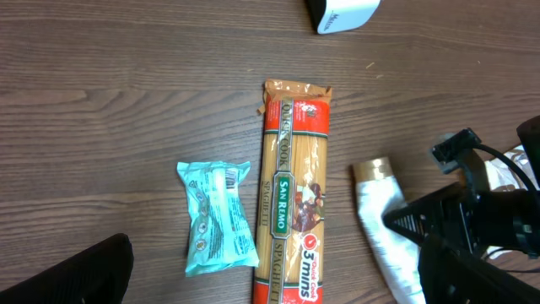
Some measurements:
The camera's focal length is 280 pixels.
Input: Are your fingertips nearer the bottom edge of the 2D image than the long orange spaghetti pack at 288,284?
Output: Nope.
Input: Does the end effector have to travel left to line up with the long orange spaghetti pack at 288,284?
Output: Nope
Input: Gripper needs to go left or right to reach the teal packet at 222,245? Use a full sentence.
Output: Measured against the claw, the teal packet at 222,245 lies left.
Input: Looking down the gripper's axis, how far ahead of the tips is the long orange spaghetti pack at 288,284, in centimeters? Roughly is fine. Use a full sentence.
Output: To be level with the long orange spaghetti pack at 288,284, the gripper must still advance 14 cm.
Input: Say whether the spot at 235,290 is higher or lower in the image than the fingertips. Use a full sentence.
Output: The spot at 235,290 is lower in the image.
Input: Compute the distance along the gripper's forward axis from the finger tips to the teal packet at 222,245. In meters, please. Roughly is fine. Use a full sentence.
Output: Only counting the approach direction, the teal packet at 222,245 is forward of the fingertip plane by 0.16 m.
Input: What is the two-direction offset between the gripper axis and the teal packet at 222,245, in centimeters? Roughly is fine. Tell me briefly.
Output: Move the gripper 5 cm left and 15 cm down.
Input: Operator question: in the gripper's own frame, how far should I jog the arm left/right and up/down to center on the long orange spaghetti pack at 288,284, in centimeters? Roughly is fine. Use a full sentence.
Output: It's 2 cm right and 20 cm down in the gripper's frame.
